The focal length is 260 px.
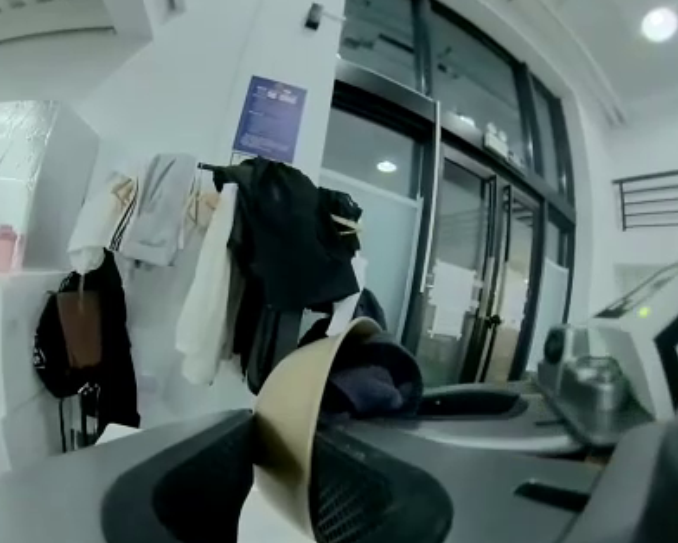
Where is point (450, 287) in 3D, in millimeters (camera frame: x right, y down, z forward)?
(884, 123, 2088)

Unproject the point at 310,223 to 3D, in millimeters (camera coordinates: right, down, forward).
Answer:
(-91, -159, 864)

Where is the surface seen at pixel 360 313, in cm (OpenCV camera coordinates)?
(8.6, 16.2, 101.6)

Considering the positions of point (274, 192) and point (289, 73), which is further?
point (289, 73)

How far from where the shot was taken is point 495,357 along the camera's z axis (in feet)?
7.437

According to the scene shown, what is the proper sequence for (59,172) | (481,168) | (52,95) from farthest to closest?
(481,168), (52,95), (59,172)

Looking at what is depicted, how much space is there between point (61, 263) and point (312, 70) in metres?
1.597

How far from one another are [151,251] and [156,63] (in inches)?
42.98

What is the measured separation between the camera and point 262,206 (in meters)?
0.815

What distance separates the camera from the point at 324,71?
129.2cm

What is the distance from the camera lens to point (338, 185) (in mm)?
1719

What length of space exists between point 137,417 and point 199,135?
131.9 centimetres

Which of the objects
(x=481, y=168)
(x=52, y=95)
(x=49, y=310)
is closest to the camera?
(x=49, y=310)

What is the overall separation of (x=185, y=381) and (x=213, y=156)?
1074mm

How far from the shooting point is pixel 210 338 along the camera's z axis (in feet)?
2.347

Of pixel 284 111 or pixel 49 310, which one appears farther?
pixel 284 111

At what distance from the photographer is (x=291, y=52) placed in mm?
1212

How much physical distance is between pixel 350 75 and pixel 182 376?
2143 millimetres

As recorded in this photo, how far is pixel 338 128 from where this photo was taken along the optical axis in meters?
1.805

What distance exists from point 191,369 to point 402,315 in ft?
4.934

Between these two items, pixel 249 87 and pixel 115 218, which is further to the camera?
pixel 249 87

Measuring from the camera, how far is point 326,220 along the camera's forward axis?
0.939m

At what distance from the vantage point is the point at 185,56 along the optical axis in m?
0.980
